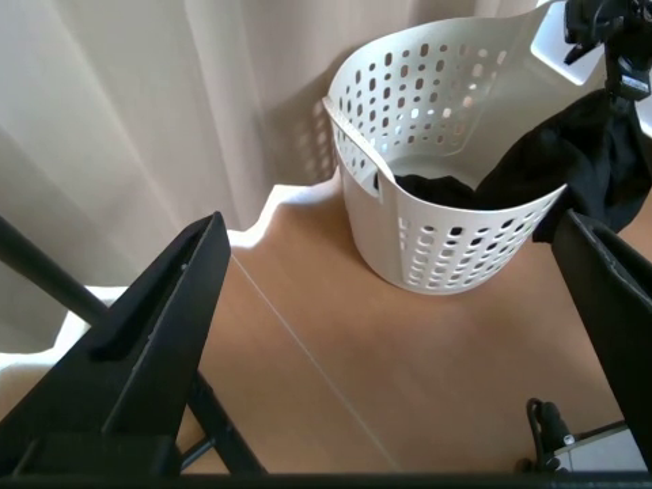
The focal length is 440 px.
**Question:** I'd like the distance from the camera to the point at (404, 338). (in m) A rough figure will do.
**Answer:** about 0.76 m

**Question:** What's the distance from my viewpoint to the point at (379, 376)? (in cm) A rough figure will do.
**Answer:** about 72 cm

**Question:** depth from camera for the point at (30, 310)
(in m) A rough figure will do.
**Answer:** about 0.70 m

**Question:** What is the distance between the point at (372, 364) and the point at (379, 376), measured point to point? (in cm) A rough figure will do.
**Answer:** about 2 cm

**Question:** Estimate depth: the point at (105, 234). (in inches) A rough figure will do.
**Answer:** about 25 in

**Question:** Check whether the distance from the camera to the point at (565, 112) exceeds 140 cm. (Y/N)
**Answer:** N

